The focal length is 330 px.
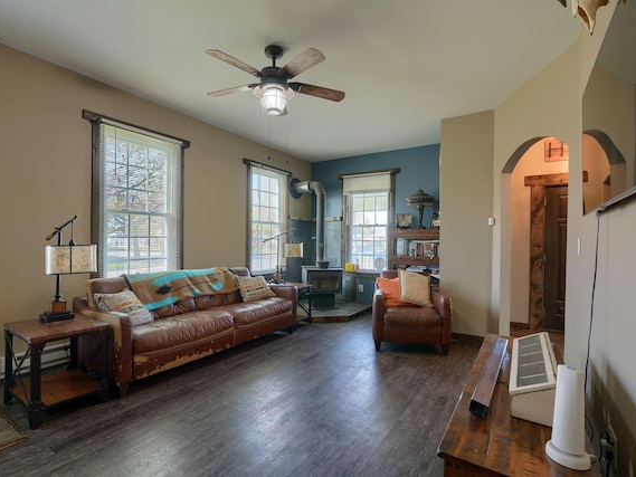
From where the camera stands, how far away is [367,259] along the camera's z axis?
6213 mm

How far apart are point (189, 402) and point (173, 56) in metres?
2.95

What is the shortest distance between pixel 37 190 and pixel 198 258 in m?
1.89

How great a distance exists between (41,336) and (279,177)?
437 centimetres

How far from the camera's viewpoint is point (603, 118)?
1495 millimetres

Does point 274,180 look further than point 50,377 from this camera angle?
Yes

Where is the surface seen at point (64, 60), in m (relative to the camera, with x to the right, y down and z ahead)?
(-2.37, -1.66, 3.07)

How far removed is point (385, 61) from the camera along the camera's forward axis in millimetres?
2991

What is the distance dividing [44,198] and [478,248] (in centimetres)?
474

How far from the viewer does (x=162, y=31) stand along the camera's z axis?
259 cm

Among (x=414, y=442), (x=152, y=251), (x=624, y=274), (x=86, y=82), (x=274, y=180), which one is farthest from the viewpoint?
(x=274, y=180)

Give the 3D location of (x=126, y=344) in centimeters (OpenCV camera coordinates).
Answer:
(-154, 85, 264)

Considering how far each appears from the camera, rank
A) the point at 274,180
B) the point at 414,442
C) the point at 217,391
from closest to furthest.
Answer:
the point at 414,442, the point at 217,391, the point at 274,180

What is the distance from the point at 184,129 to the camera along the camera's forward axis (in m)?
4.34

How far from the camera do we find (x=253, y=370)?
3179mm

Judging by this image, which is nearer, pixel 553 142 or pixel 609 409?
pixel 609 409

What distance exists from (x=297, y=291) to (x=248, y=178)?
1981mm

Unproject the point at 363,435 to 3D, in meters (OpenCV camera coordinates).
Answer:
(0.30, 1.28, 2.12)

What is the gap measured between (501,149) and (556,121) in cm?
83

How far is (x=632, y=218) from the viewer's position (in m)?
1.22

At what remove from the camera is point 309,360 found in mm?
3453

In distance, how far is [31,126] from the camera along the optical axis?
3002 millimetres

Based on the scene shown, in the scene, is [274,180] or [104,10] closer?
[104,10]
